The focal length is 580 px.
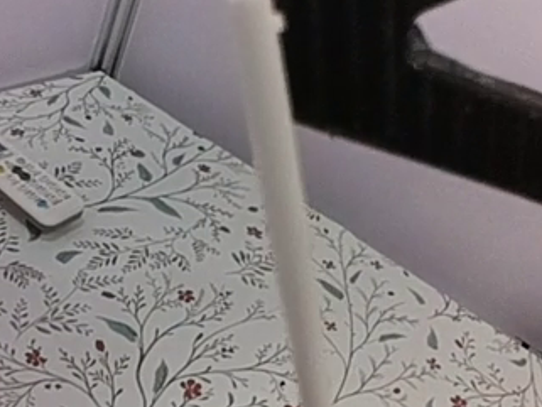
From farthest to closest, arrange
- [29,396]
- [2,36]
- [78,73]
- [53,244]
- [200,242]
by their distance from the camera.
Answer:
[78,73] > [2,36] > [200,242] > [53,244] > [29,396]

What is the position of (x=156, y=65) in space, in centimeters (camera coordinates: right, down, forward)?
(-15.3, -18.4, 74.4)

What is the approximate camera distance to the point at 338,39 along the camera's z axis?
53 millimetres

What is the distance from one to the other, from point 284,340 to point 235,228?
5.39 inches

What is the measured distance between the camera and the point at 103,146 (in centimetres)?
57.4

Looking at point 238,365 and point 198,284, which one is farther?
point 198,284

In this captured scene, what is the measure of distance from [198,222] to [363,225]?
24.0 cm

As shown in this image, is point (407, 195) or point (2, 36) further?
point (407, 195)

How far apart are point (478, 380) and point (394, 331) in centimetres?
9.4

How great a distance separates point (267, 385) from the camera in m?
0.404

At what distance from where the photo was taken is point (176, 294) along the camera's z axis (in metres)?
0.444

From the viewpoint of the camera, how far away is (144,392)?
0.357 m

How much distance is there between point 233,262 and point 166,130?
0.712 feet

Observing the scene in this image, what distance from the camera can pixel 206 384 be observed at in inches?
15.14

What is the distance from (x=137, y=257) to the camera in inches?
18.16

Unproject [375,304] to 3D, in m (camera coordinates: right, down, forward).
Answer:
(0.099, 0.096, 0.537)

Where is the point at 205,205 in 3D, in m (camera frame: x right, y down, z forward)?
(-0.064, 0.002, 0.562)

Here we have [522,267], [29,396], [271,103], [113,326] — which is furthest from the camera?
[522,267]

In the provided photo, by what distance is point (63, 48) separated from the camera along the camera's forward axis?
0.677 meters

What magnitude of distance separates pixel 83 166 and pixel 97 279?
0.500 feet

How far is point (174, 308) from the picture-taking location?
43.3 centimetres

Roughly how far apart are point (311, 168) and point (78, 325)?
1.271 ft

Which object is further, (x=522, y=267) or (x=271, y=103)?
(x=522, y=267)
